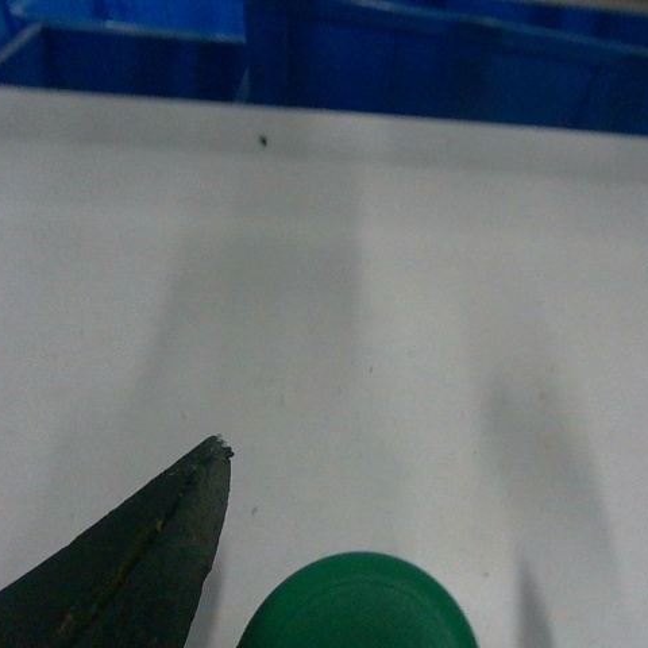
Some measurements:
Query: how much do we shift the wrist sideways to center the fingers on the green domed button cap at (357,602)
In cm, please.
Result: Left 1.6 centimetres.
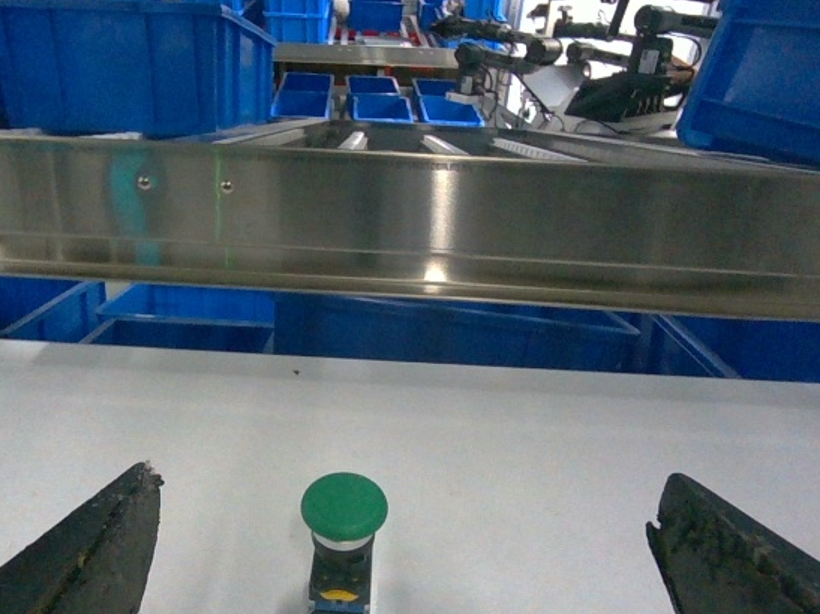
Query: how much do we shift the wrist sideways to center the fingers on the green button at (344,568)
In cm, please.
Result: Left 1.4 centimetres.
